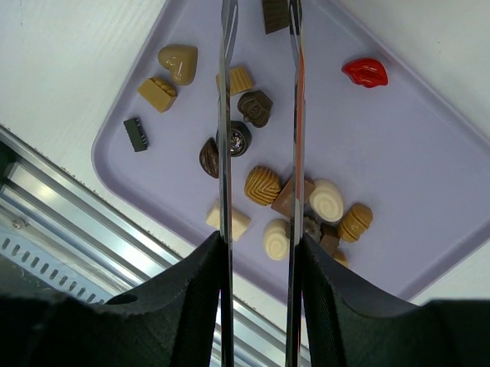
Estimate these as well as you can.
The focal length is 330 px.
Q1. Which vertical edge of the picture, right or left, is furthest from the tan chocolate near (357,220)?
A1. left

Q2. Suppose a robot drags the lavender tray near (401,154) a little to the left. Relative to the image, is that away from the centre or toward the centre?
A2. toward the centre

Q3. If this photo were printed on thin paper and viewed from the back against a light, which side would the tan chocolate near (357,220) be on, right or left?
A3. left

